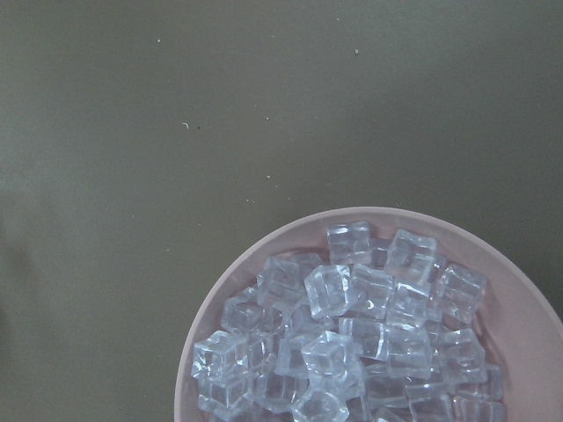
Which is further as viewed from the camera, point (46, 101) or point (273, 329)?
point (46, 101)

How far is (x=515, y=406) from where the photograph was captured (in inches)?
9.29

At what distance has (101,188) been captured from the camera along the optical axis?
1.130 feet

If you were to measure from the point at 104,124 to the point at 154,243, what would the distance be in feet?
0.384

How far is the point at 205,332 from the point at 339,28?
270 millimetres

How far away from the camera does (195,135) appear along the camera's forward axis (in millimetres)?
344

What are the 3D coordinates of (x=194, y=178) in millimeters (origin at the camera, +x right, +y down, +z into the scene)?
(-72, -29, 337)

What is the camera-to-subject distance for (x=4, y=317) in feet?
1.093

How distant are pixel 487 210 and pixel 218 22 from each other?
27.4 centimetres

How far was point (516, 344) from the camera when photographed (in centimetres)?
23.2

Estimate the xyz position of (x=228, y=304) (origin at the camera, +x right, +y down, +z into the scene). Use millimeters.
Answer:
(-31, 52, 235)

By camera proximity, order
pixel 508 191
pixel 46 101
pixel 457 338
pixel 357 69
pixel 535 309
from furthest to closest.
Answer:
1. pixel 46 101
2. pixel 357 69
3. pixel 508 191
4. pixel 457 338
5. pixel 535 309

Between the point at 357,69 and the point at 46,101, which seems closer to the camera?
the point at 357,69

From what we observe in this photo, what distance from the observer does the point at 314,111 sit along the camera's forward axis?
0.336m

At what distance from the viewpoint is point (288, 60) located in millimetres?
347

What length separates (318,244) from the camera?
0.251 meters

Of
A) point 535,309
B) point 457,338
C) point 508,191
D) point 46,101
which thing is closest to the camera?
point 535,309

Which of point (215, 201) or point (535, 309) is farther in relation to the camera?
point (215, 201)

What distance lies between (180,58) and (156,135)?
0.241ft

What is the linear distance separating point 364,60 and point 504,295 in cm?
21.4

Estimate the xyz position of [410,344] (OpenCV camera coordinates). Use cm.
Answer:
(7.4, 7.5, 23.4)

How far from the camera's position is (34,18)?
385mm

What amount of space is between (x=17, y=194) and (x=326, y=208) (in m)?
0.266
